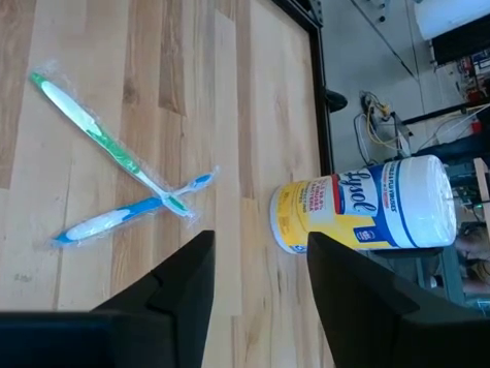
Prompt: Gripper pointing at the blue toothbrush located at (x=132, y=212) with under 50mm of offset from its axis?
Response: Nope.

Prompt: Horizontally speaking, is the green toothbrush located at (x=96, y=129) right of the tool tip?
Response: Nope.

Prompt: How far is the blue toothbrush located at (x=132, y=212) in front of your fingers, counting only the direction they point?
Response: Roughly 195mm.

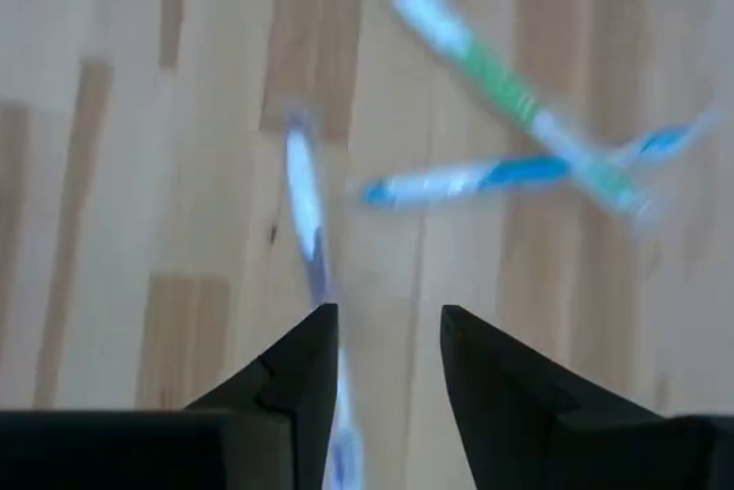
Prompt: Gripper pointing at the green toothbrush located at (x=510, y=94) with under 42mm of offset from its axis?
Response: Nope.

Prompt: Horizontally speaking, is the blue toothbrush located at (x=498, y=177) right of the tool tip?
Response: Yep.

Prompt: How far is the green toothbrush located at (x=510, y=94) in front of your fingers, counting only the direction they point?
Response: Roughly 162mm.

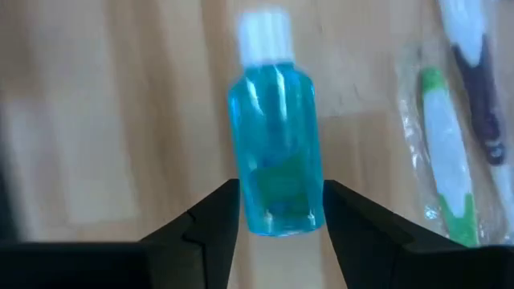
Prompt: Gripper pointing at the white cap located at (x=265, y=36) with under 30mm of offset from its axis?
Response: Nope.

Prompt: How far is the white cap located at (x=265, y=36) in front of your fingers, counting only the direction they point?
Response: Roughly 10mm.

